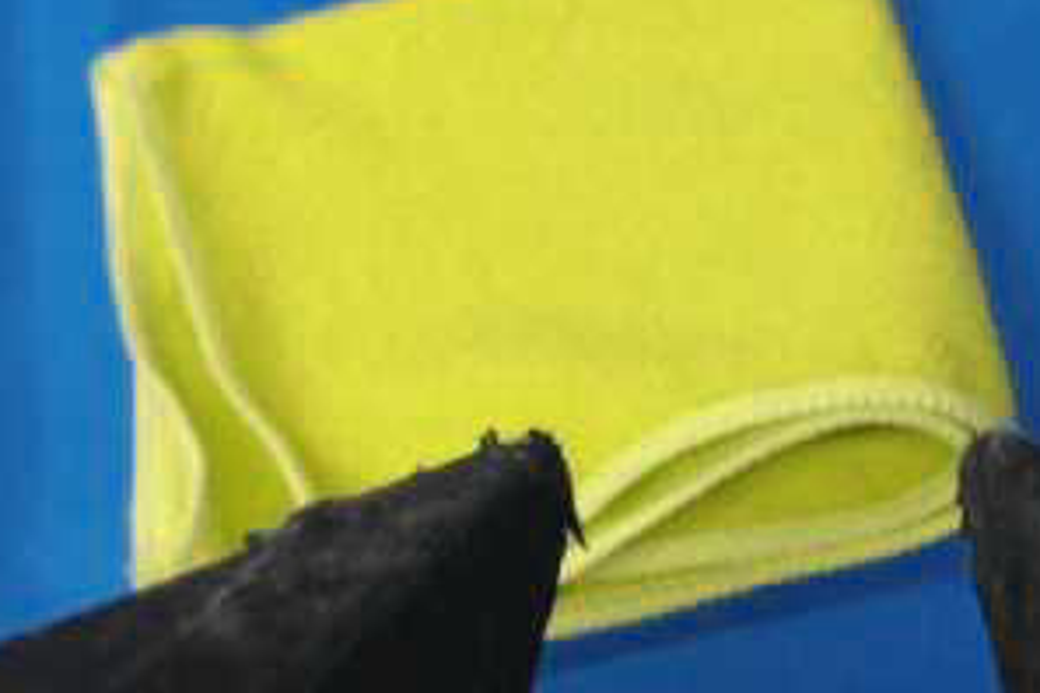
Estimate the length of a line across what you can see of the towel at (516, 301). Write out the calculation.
Actual size ≈ 14.4 cm
Edges: (135, 383), (957, 207)
Size in pixels = √((957 - 135)² + (383 - 207)²) = 841 px
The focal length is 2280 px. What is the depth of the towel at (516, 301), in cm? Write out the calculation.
Depth = focal length · actual size / size in pixels = 2280 · 14.4 / 841 = 39.0 cm
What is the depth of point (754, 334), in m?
0.382
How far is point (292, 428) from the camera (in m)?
0.382
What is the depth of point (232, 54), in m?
0.444
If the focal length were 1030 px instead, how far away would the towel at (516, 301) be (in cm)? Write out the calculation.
Depth = focal length · actual size / size in pixels = 1030 · 14.4 / 841 = 17.6 cm
